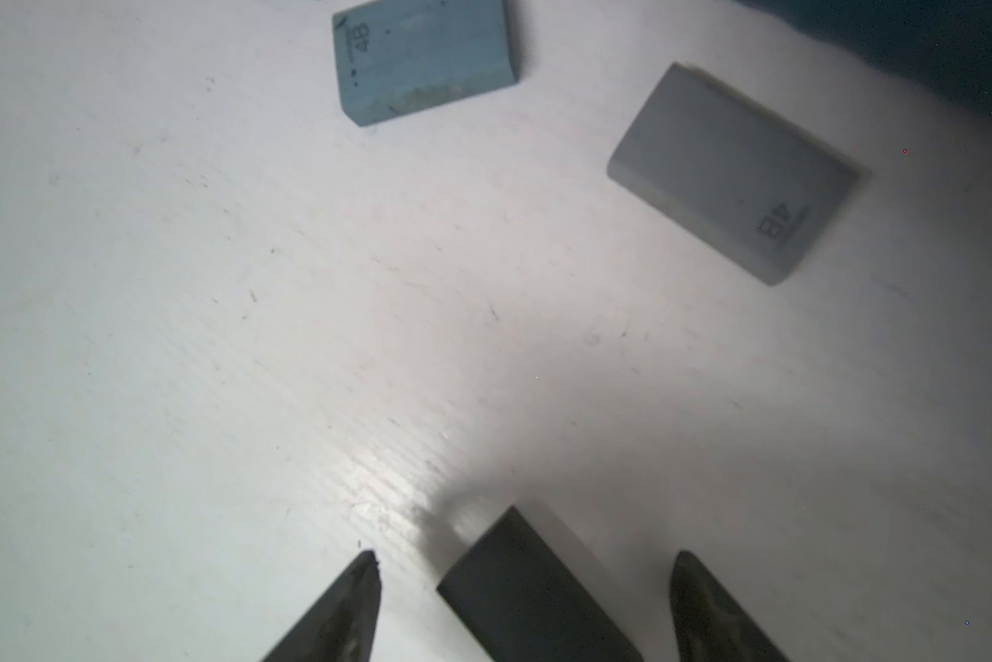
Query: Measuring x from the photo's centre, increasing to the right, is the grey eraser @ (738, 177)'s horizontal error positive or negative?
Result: positive
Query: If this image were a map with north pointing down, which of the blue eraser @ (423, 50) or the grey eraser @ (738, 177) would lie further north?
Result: the grey eraser
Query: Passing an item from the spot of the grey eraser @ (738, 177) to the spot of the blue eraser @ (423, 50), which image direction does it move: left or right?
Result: left
